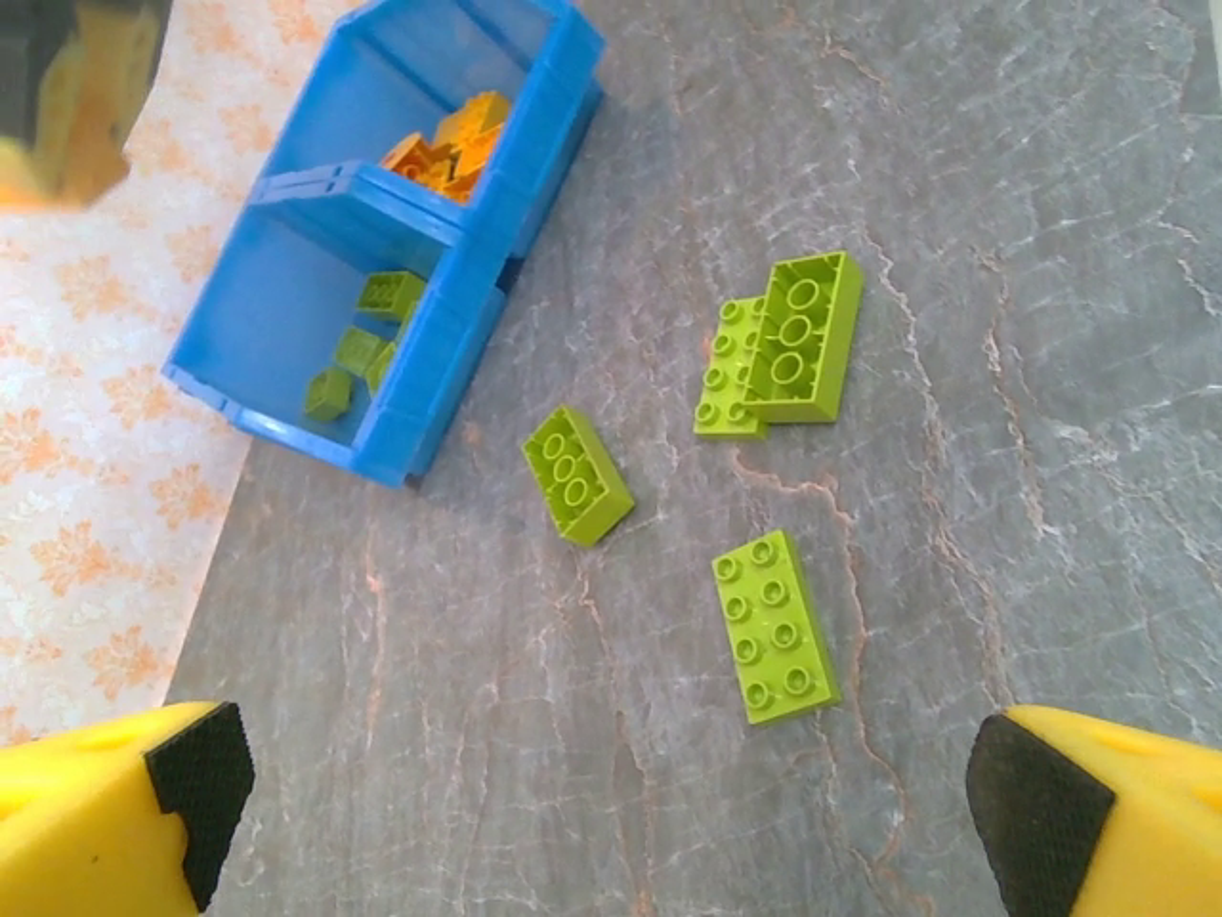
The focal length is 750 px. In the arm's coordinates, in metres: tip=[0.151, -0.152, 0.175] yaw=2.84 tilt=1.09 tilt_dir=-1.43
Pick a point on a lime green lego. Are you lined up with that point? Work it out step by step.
Lime green lego: pixel (783, 660)
Where the gripper would land if lowered vertically: (1001, 797)
Gap right in the picture ≈ -0.058 m
Gap up in the picture ≈ 0.046 m
Picture right, in the arm's axes = (cos(yaw), sin(yaw)) = (cos(2.84), sin(2.84)) = (-0.955, 0.297)
Picture up, in the arm's axes = (-sin(yaw), cos(yaw)) = (-0.297, -0.955)
Move = gap right × picture right + gap up × picture up = -0.058 × (-0.955, 0.297) + 0.046 × (-0.297, -0.955) = (0.042, -0.061) m
New position = tip + move = (0.151, -0.152) + (0.042, -0.061) = (0.193, -0.213) m
Distance to move = √(0.042² + (-0.061)²) = 0.074 m
Lined up (within 0.02 m)? 0.074 ≥ 0.02, so no
